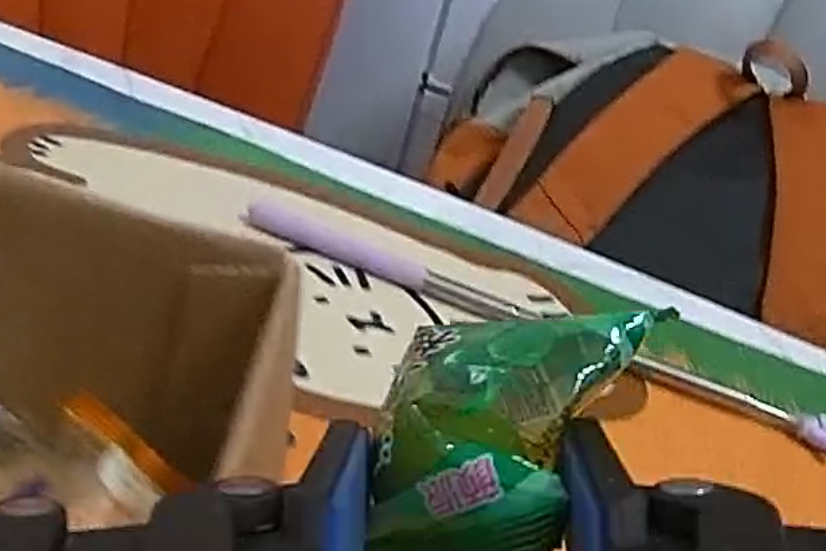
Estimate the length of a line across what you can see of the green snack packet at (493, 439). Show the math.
Physical size ~ 2.7 cm
Edges: (390, 390), (554, 468)
Apparent size = sqrt((554 - 390)**2 + (468 - 390)**2) = 182 px
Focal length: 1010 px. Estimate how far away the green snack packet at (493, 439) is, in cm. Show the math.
Depth = focal length * physical size / apparent size = 1010 * 2.7 / 182 = 15.0 cm
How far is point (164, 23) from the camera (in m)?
1.062
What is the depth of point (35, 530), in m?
0.090
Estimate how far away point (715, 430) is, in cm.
43.5
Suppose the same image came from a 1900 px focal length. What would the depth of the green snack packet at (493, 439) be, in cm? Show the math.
Depth = focal length * physical size / apparent size = 1900 * 2.7 / 182 = 28.2 cm
